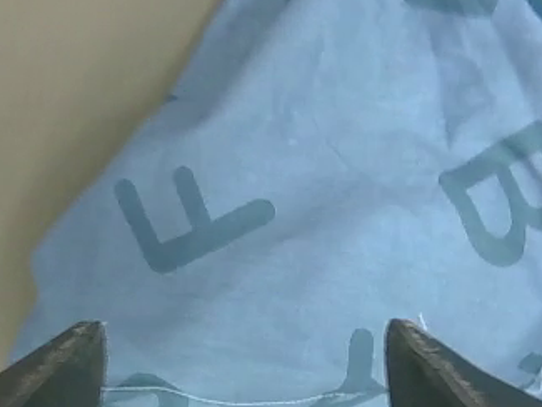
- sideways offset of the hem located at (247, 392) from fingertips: right: 0.2 cm
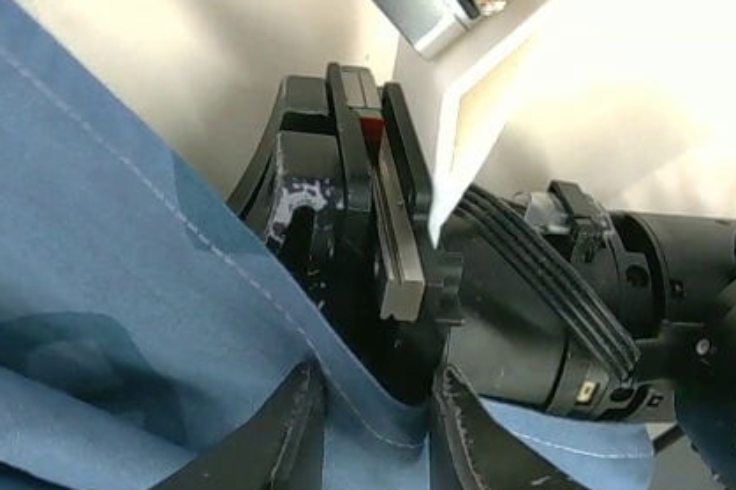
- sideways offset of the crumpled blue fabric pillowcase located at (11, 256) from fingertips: left: 8.2 cm
